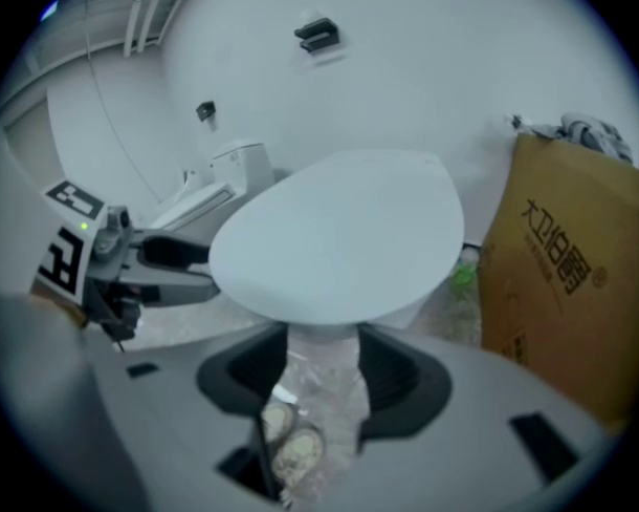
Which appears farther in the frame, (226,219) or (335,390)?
(226,219)

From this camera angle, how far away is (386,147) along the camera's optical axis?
0.590 metres

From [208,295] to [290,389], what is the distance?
0.491m

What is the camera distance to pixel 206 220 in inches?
25.09

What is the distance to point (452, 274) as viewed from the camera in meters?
0.620

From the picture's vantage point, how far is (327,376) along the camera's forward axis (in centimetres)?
44.4

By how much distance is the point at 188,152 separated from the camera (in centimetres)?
148.9

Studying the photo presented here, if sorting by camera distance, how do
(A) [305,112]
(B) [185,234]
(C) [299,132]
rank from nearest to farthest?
(B) [185,234] < (A) [305,112] < (C) [299,132]

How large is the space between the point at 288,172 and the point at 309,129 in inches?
12.87

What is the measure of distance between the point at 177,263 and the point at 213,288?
92 millimetres

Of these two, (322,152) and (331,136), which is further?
(322,152)

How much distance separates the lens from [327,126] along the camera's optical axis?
65.1 centimetres

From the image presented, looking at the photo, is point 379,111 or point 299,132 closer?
point 379,111

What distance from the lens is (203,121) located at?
1.009 metres

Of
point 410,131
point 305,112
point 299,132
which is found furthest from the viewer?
point 299,132

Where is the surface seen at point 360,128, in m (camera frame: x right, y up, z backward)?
(0.192, 0.586, -0.587)

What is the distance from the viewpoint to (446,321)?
489 mm

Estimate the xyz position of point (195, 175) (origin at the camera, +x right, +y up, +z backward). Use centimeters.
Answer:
(-124.2, 78.2, -121.5)

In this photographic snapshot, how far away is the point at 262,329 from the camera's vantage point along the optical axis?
0.315 feet

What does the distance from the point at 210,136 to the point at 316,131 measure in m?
1.230

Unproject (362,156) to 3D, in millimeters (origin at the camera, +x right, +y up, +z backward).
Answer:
(144, 326, -455)

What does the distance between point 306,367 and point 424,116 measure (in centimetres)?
103.7

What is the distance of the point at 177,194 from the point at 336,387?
1960 millimetres
